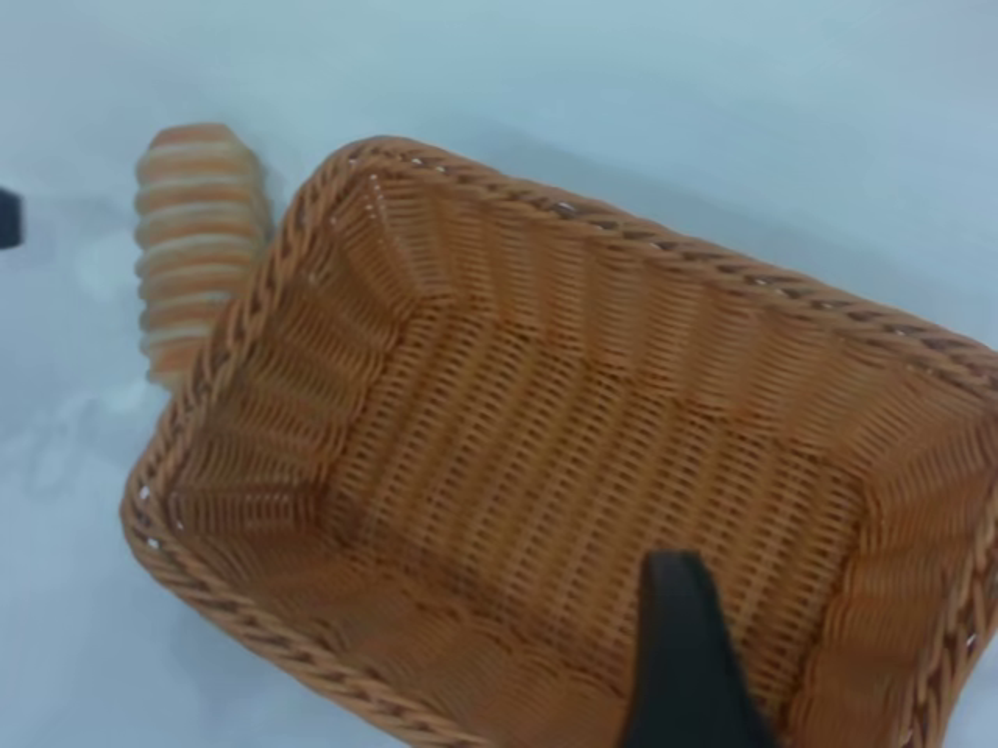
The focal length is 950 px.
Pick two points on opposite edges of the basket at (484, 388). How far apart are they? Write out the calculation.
Real size ~ 29.2 cm
Edge pixels: (197, 361), (982, 646)
Size in pixels = sqrt((982 - 197)**2 + (646 - 361)**2) = 835 px
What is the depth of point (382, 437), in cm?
43.3
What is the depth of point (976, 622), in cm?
29.5
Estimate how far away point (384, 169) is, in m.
0.39
